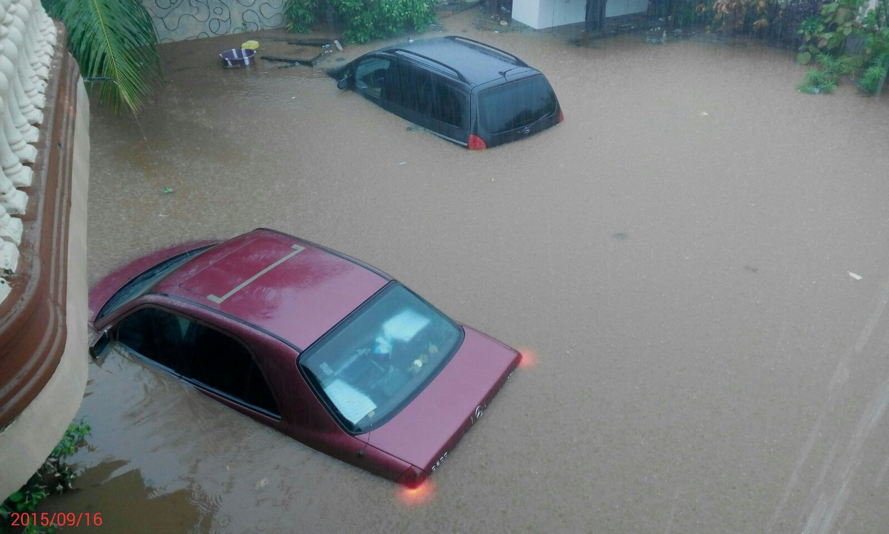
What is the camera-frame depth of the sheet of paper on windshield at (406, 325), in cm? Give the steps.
Opposite edges: (387, 337), (419, 313)
Actual span across the view ≈ 28.0 cm
Span in pixels = √((419 - 387)² + (337 - 313)²) = 40 px
Focal length ≈ 620 px
Depth = focal length · actual span / span in pixels = 620 · 28.0 / 40 = 434.0 cm
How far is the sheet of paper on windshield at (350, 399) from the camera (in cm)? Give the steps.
Opposite edges: (333, 381), (365, 416)
Actual span across the view ≈ 29.9 cm
Span in pixels = √((365 - 333)² + (416 - 381)²) = 47 px
Depth = focal length · actual span / span in pixels = 620 · 29.9 / 47 = 394.4 cm
